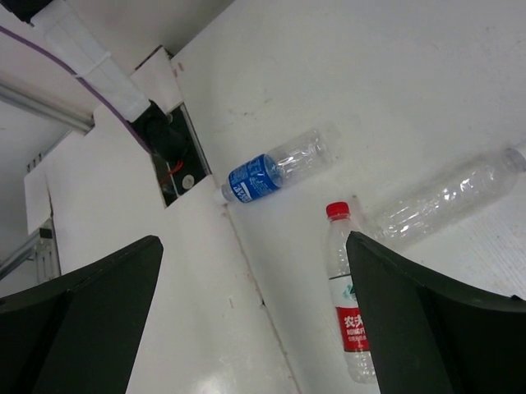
Relative to the gripper in the camera image, which side does the red-cap bottle located at 349,316 occupy, right or left?
=> right
After rotating the image 180 degrees, would the red-cap bottle located at 349,316 be shown higher than the blue-label bottle located at 267,172?
=> yes
In standard image pixel coordinates, would the check x(the blue-label bottle located at 267,172) < x(the red-cap bottle located at 349,316) pass?
=> yes
